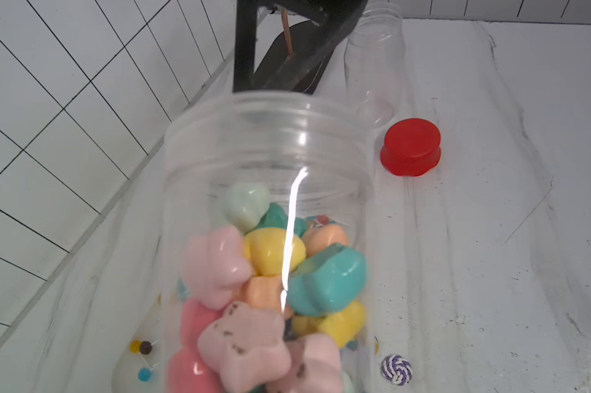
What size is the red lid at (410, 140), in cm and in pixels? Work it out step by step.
Physical span ≈ 6.9 cm
Edge pixels: (410, 119), (410, 175)
Span in pixels = 175 - 119 = 56 px
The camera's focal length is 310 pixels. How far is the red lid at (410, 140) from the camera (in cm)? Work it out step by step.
Distance = focal length · physical span / span in pixels = 310 · 6.9 / 56 = 38.2 cm
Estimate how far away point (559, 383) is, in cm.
26.1
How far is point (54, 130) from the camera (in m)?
0.45
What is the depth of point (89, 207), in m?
0.52
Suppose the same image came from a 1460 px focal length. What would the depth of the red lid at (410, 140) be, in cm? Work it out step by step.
Distance = focal length · physical span / span in pixels = 1460 · 6.9 / 56 = 179.9 cm
